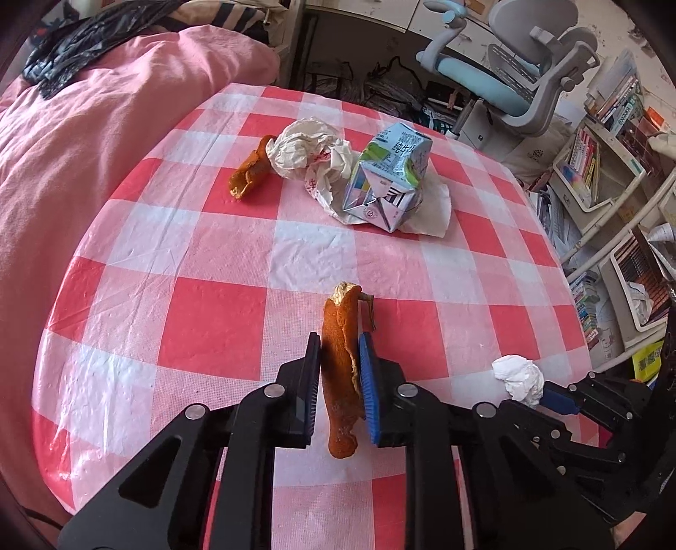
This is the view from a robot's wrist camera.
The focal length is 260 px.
The white napkin at pixel (431,207) is how far from the camera in inches? 8.5
The squashed milk carton at pixel (387,182) is how far from the camera in inches? 6.2
The red-and-white checked table at pixel (211,322) is how far from the camera in inches? 5.0
